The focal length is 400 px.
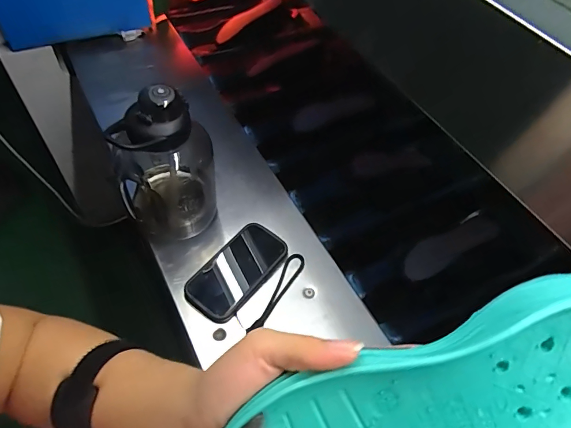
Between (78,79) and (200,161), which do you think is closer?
(200,161)

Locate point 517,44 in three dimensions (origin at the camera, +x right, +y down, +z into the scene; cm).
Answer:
(33.9, -24.8, 58.7)

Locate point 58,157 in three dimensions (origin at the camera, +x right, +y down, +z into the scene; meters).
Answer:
(-0.635, -0.159, 1.119)

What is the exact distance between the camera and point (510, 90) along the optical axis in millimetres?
626

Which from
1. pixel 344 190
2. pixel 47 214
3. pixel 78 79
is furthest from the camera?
pixel 47 214

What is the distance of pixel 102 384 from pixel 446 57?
0.632 meters

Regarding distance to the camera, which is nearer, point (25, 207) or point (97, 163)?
point (97, 163)

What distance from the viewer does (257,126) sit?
82.5cm

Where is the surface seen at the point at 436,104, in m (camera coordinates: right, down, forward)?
(0.257, -0.186, 0.679)

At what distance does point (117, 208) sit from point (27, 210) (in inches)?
18.00

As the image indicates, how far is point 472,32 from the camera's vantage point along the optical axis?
0.593m

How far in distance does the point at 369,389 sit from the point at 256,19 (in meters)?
1.029

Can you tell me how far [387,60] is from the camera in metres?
0.649

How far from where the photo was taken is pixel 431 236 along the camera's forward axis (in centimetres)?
67.4

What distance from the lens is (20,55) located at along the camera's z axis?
2.748ft

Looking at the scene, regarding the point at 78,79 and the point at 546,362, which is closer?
the point at 546,362

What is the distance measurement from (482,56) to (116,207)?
1.090 m

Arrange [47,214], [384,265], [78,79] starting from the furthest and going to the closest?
[47,214] → [78,79] → [384,265]

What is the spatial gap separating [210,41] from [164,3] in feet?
0.546

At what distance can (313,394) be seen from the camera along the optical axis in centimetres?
19.8

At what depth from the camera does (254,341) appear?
0.205 m

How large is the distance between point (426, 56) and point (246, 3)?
66.6cm

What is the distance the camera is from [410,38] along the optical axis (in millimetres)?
614
